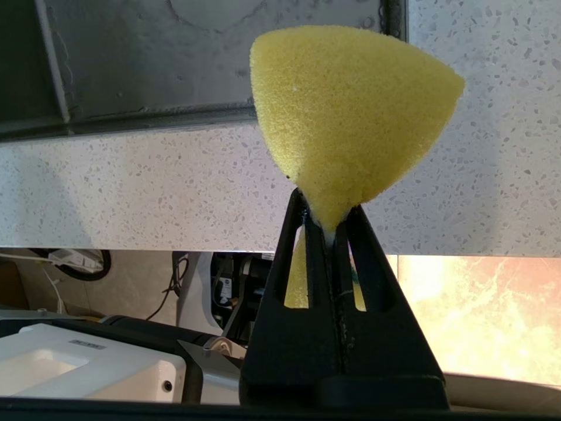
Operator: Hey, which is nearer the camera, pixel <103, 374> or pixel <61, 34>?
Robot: pixel <103, 374>
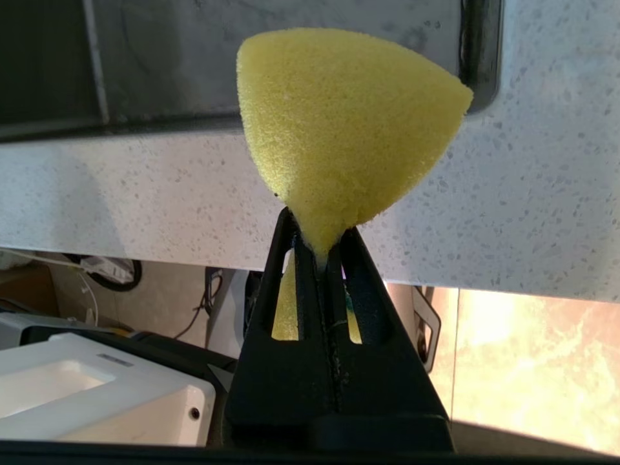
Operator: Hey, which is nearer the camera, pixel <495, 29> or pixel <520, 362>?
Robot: pixel <495, 29>
